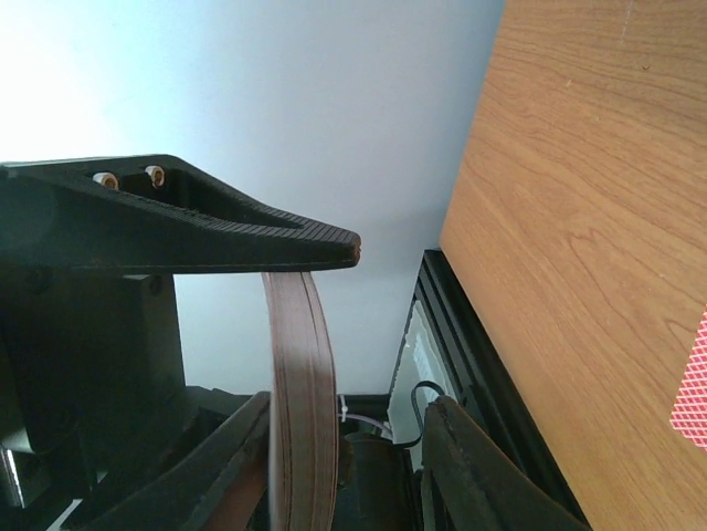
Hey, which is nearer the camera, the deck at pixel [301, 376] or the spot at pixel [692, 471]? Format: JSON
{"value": "deck at pixel [301, 376]"}

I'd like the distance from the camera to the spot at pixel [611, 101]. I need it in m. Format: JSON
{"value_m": 0.237}

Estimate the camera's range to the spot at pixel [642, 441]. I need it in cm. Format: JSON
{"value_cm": 20.5}

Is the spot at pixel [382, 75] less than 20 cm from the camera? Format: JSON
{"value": false}

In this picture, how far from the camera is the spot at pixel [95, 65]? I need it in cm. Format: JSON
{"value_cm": 41.1}

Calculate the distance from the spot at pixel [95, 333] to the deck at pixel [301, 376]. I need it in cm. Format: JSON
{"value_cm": 7.2}

